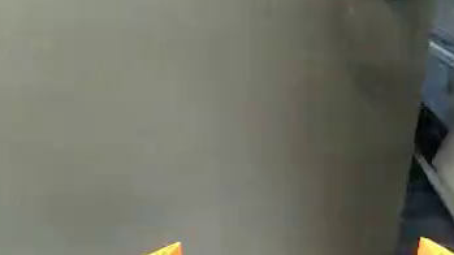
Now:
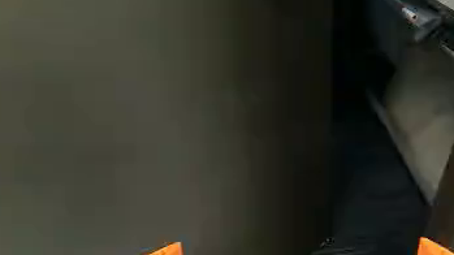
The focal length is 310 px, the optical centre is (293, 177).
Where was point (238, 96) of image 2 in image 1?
[300, 194]
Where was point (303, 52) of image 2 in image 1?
[383, 138]
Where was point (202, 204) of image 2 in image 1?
out of view
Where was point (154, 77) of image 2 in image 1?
[197, 180]
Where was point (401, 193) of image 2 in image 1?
out of view
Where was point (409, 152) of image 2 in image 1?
out of view
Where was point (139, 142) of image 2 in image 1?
out of view
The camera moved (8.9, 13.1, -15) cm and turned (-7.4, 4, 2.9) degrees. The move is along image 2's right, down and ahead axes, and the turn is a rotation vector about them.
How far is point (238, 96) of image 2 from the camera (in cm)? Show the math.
Match in image 1: (300, 194)
Lens distortion: small
Corrected for the turn = (300, 194) rotated by (7.4, -4, -2.9) degrees = (278, 154)
Parallax in y = 154 - 96 = 58 px
Pixels from centre = 154 - 177 = -23 px
Depth = (focal length * move down - pixels from centre * move ahead) / parallax = (310 * 13.1 - (-23) * (-15)) / 58 = (4061 - 345) / 58 = 3716 / 58 = 64.1 cm
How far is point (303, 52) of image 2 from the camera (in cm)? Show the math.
Match in image 1: (383, 138)
Lens distortion: small
Corrected for the turn = (383, 138) rotated by (7.4, -4, -2.9) degrees = (359, 93)
Parallax in x = 359 - 303 = 56 px
Pixels from centre = 359 - 293 = 66 px
Depth = (focal length * move right - pixels from centre * move ahead) / parallax = (310 * 8.9 - 66 * (-15)) / 56 = (2759 - (-990)) / 56 = 3749 / 56 = 66.9 cm
